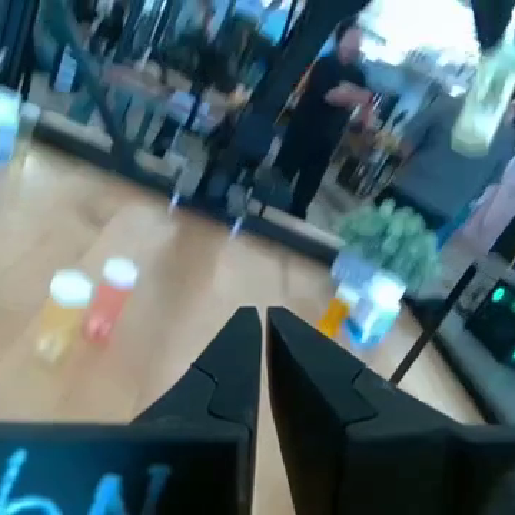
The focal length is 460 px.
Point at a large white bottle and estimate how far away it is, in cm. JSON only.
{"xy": [504, 63], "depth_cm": 28.7}
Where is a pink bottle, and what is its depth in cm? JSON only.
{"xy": [119, 272], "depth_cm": 35.0}
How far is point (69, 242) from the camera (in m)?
0.48
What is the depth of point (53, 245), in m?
0.46
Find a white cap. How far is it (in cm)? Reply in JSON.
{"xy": [72, 285], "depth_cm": 30.2}
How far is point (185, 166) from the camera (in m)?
0.81
